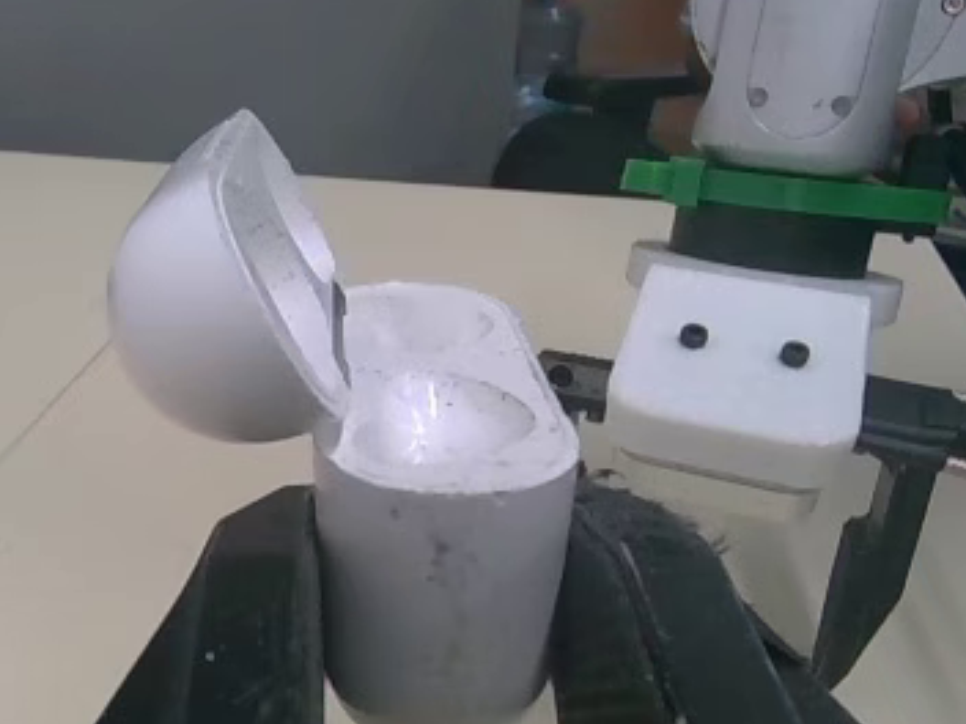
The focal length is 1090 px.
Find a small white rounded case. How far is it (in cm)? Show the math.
Position in the image: (445, 440)
Edges: (192, 146), (542, 681)
Apparent span = sqrt((542 - 192)^2 + (681 - 146)^2) = 639 px
Actual span ≈ 5.1 cm
Depth = focal length * actual span / apparent span = 1090 * 5.1 / 639 = 8.7 cm
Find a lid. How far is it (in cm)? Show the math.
Position in the image: (226, 308)
Edges: (165, 175), (287, 436)
Apparent span = sqrt((287 - 165)^2 + (436 - 175)^2) = 288 px
Actual span ≈ 2.3 cm
Depth = focal length * actual span / apparent span = 1090 * 2.3 / 288 = 8.7 cm
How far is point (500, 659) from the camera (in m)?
0.083
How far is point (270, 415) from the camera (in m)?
0.085
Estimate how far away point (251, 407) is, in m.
0.085
